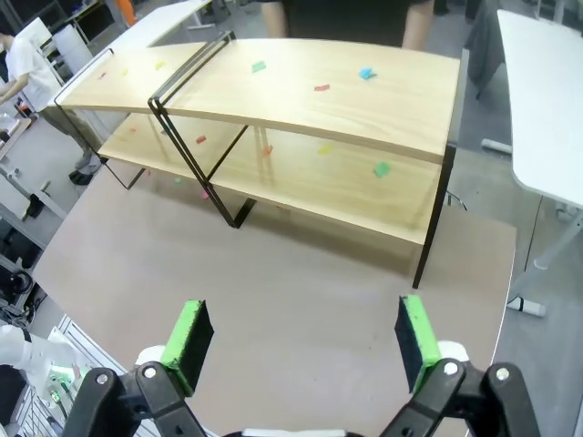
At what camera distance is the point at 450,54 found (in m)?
2.270

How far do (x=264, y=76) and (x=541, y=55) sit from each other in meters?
1.182

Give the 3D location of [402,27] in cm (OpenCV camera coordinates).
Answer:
(31.0, -55.3, 77.0)

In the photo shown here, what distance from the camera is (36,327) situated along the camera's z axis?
1.789m

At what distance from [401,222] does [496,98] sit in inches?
90.67

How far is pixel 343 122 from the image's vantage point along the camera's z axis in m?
0.343

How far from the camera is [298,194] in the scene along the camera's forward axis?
0.533m

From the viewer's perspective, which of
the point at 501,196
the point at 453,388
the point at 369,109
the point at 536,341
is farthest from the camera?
the point at 501,196

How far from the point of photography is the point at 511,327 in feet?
4.274

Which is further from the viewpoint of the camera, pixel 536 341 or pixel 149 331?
pixel 536 341

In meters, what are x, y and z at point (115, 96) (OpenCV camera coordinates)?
(-0.328, -0.240, 0.519)

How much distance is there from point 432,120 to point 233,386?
52.8 cm

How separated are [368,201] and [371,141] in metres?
0.182

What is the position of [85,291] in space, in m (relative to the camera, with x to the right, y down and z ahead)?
(-0.535, 0.174, 0.725)

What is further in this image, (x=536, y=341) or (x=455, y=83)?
(x=536, y=341)

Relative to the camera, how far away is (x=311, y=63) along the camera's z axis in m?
0.421

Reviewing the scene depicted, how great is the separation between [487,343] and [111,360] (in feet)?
2.942

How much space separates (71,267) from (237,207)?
52.0 centimetres

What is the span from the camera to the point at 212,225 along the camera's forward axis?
74.7 cm

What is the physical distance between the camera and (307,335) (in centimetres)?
56.7

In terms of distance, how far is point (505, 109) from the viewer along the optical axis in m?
1.963

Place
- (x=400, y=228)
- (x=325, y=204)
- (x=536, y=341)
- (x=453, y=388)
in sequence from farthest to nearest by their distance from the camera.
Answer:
1. (x=536, y=341)
2. (x=325, y=204)
3. (x=400, y=228)
4. (x=453, y=388)

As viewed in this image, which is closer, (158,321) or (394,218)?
(394,218)
